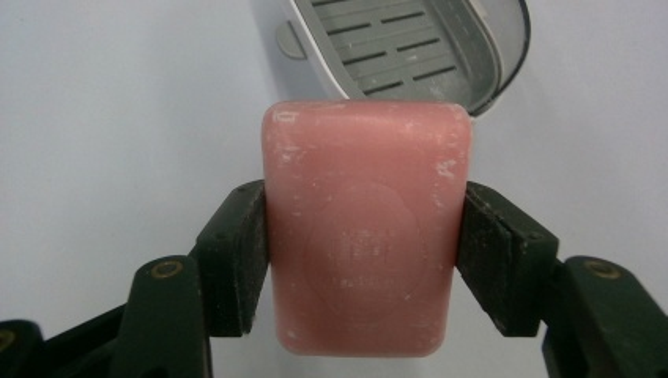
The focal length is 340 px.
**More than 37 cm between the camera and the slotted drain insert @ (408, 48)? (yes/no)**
No

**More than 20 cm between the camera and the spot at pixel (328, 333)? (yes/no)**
No

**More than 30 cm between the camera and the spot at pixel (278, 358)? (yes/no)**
No

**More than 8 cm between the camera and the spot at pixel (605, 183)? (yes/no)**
Yes

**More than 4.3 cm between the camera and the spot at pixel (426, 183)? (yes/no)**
Yes

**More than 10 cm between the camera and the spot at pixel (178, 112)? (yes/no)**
Yes

